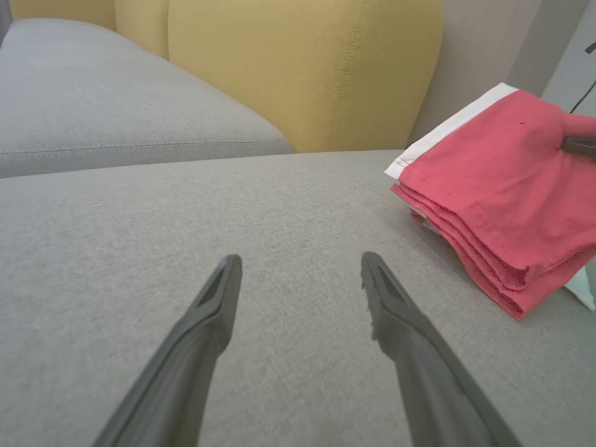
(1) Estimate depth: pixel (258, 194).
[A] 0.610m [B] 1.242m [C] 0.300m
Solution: C
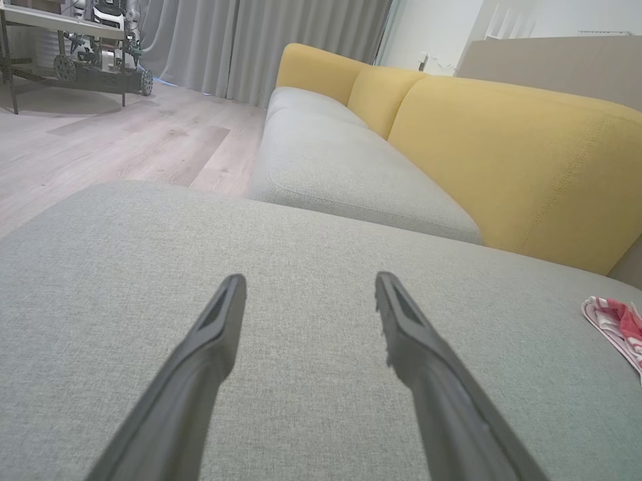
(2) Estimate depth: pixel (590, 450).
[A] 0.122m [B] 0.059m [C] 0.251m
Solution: C
